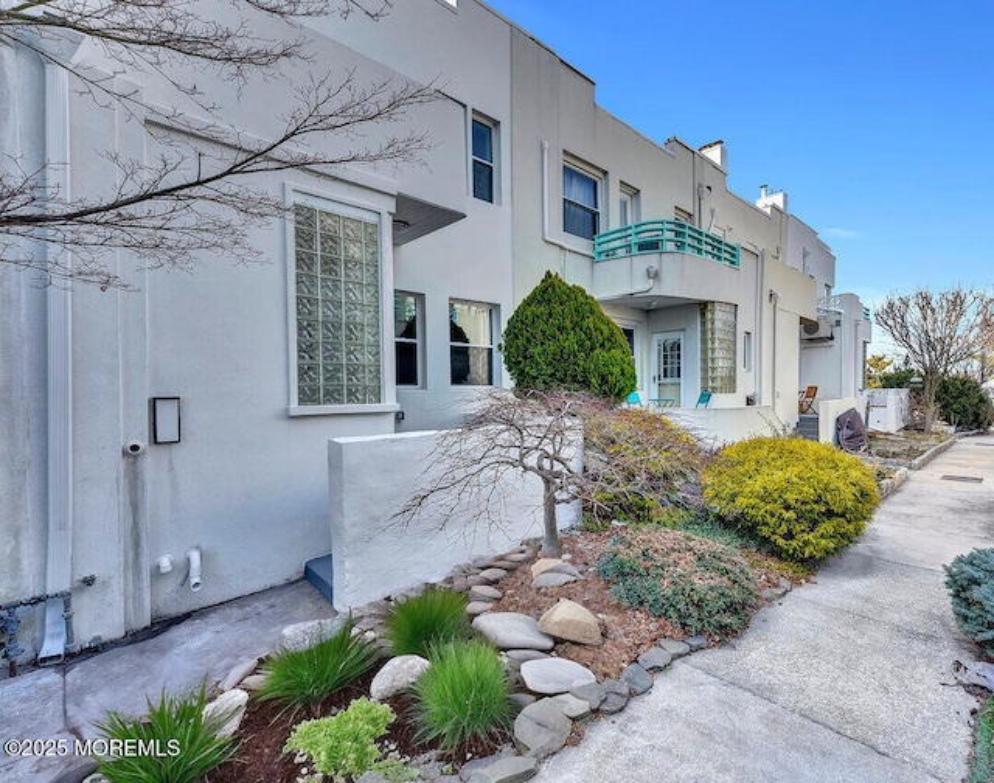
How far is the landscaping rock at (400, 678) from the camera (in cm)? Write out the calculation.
Opposite edges: (416, 655), (374, 700)
Real span ≈ 40.0 cm
Span in the image = √((416 - 374)² + (700 - 655)²) = 62 px
Focal length ≈ 470 px
Distance from the camera = focal length · real span / span in the image = 470 · 40.0 / 62 = 303.2 cm
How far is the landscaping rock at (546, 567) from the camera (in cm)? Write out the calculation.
Opposite edges: (531, 576), (561, 560)
Real span ≈ 35.4 cm
Span in the image = √((561 - 531)² + (576 - 560)²) = 34 px
Distance from the camera = focal length · real span / span in the image = 470 · 35.4 / 34 = 489.4 cm
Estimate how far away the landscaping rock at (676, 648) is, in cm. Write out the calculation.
Opposite edges: (659, 645), (690, 649)
Real span ≈ 23.9 cm
Span in the image = √((690 - 659)² + (649 - 645)²) = 31 px
Distance from the camera = focal length · real span / span in the image = 470 · 23.9 / 31 = 362.4 cm
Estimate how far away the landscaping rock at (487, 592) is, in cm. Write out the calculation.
Opposite edges: (469, 592), (501, 594)
Real span ≈ 30.7 cm
Span in the image = √((501 - 469)² + (594 - 592)²) = 32 px
Distance from the camera = focal length · real span / span in the image = 470 · 30.7 / 32 = 450.9 cm
